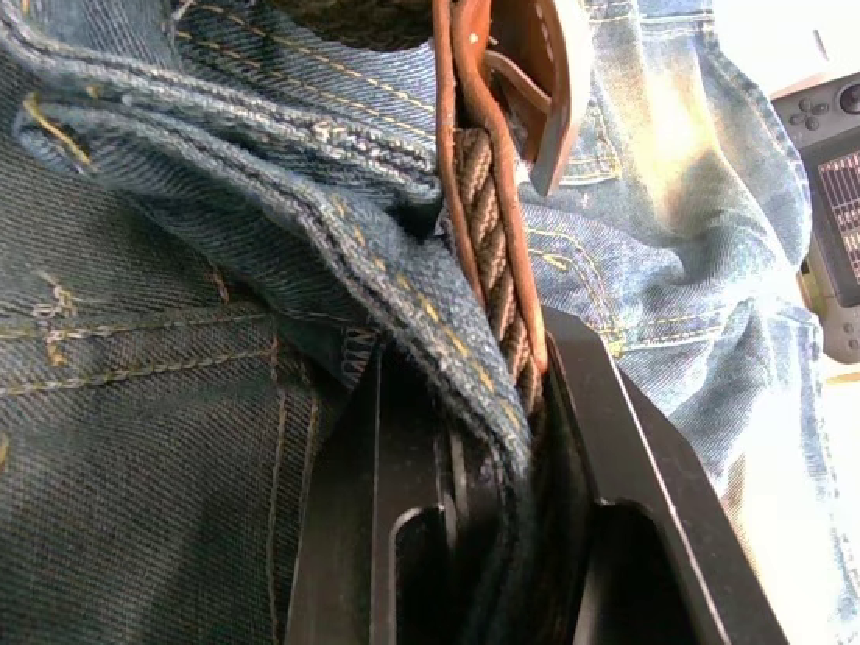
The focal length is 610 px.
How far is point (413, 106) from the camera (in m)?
0.127
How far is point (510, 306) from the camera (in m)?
0.069
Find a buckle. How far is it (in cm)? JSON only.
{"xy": [541, 53], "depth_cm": 7.6}
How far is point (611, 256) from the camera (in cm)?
17.0
